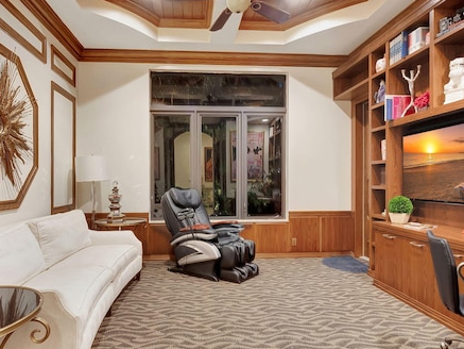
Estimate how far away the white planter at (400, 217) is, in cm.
355.3
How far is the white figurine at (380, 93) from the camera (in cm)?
402.0
